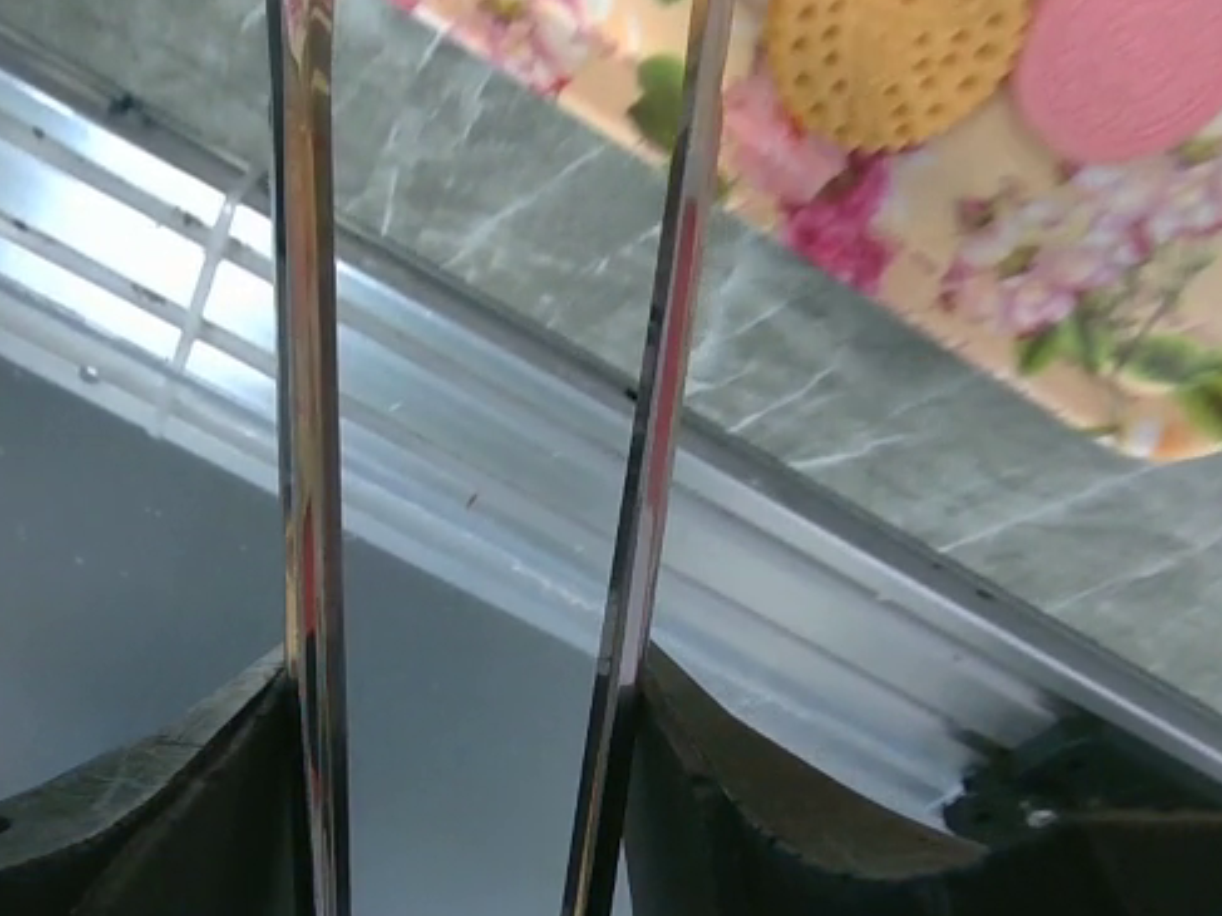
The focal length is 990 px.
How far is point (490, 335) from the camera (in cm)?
27.0
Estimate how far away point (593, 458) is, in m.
0.290
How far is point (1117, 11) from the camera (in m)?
0.186
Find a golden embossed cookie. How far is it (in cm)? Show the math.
Location: (892, 28)
Edges: (766, 42), (1020, 42)
Apparent span = 1020 - 766 = 254 px
True span ≈ 4.8 cm
Depth = focal length * true span / apparent span = 990 * 4.8 / 254 = 18.7 cm
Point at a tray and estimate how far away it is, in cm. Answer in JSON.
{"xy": [1120, 292], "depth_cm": 22.8}
